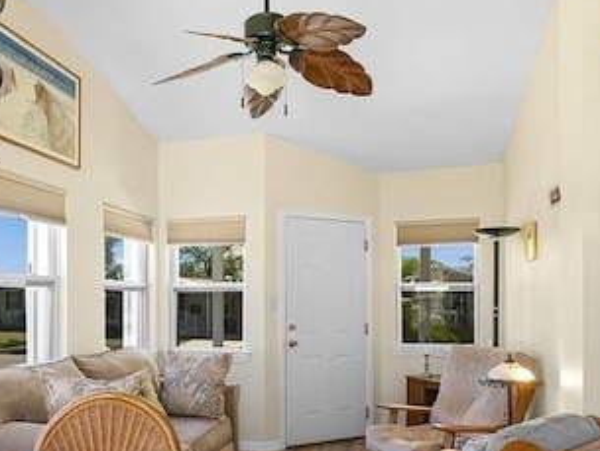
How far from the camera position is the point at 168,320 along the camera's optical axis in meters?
5.05

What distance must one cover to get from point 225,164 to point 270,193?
471 millimetres

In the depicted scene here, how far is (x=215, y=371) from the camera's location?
391cm

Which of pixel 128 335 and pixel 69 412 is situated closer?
pixel 69 412

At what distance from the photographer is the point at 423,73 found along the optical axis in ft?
14.0

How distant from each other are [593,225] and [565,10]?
3.16 feet

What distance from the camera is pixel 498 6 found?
359 centimetres

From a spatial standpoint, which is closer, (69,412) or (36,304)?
(69,412)

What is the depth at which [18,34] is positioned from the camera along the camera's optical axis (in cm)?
344

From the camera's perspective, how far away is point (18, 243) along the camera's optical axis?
351cm

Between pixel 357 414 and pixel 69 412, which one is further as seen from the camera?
pixel 357 414

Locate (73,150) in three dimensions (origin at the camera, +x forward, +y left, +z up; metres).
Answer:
(3.97, 1.55, 0.51)

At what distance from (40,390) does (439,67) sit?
3.20 m

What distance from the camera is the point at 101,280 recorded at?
4.28 metres

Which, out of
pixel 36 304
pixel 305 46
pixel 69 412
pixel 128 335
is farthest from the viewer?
pixel 128 335

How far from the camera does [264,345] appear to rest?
4860 millimetres

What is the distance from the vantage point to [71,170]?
394 cm

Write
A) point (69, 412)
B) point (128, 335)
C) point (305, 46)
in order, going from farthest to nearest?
point (128, 335)
point (305, 46)
point (69, 412)

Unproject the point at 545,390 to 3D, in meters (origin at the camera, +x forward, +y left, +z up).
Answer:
(3.51, -1.39, -0.96)

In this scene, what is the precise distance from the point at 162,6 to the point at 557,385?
2.98m

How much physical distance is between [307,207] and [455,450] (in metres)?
2.54

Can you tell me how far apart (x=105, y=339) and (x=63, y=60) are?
2.00 meters

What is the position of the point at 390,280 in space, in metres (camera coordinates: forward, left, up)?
(5.78, -0.83, -0.55)
